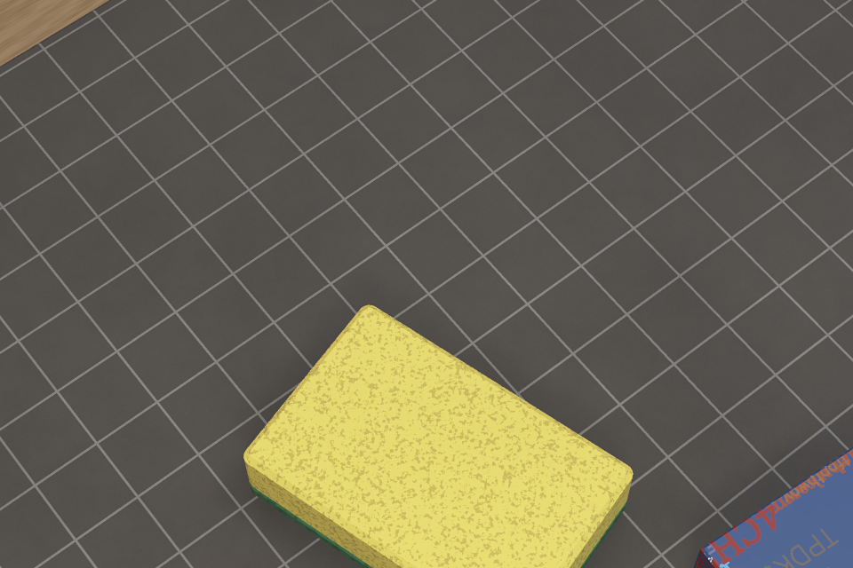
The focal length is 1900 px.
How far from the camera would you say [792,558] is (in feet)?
1.896

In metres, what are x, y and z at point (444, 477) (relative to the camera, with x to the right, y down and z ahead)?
(0.006, 0.060, 0.589)

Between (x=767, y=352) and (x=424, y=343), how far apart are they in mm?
119

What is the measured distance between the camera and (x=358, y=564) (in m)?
0.605

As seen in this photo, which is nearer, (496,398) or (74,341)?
(496,398)

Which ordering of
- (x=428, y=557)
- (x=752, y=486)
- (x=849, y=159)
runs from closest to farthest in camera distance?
(x=428, y=557) → (x=752, y=486) → (x=849, y=159)

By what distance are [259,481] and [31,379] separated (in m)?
0.093

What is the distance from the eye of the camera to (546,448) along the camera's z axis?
1.946 ft

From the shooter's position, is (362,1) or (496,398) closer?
(496,398)

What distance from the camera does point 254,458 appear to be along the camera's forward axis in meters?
0.592

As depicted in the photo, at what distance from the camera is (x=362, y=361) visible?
0.608 metres

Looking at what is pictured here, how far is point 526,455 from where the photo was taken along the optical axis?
0.592 metres

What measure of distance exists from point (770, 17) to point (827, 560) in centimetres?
22.3

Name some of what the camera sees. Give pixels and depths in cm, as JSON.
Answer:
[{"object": "sponge", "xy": [431, 461], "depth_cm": 59.1}]

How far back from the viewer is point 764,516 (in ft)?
1.918

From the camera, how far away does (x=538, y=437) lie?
1.952ft

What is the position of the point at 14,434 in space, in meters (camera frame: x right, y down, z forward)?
(-0.136, 0.050, 0.628)

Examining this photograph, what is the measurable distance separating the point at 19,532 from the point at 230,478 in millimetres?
70
